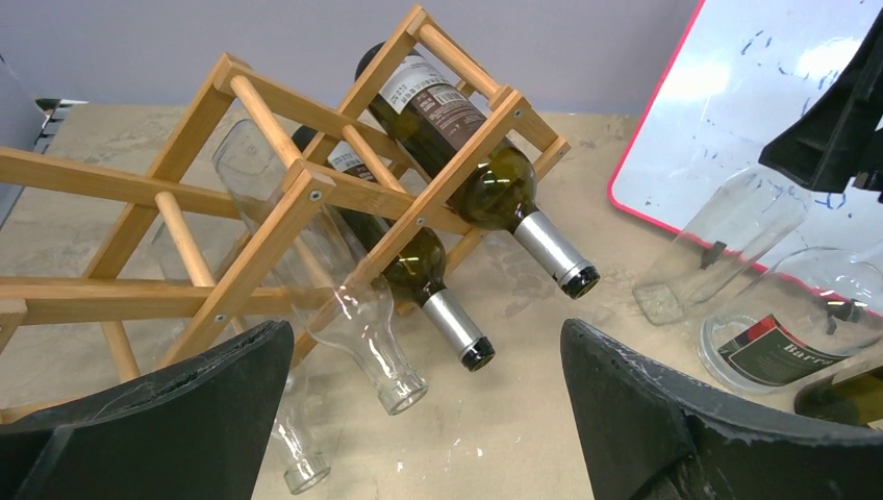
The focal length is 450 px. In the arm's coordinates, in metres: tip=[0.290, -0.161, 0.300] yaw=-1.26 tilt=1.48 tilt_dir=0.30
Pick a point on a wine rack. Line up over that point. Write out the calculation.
Wine rack: at (102, 299)
Going straight down, the gripper lands at: (398, 486)
Gap right in the image: about -0.160 m
Gap up in the image: about 0.048 m
Image right, in the arm's axes = (cos(yaw), sin(yaw)) = (cos(-1.26), sin(-1.26)) = (0.306, -0.952)
Image up, in the arm's axes = (-sin(yaw), cos(yaw)) = (0.952, 0.306)
Move = gap right * image right + gap up * image up = -0.160 * (0.306, -0.952) + 0.048 * (0.952, 0.306) = (-0.003, 0.167) m
Target = tip + move = (0.290, -0.161) + (-0.003, 0.167) = (0.287, 0.006) m
Distance to move = sqrt((-0.003)^2 + 0.167^2) = 0.167 m
Lined up already (within 0.02 m)? 0.167 >= 0.02, so no
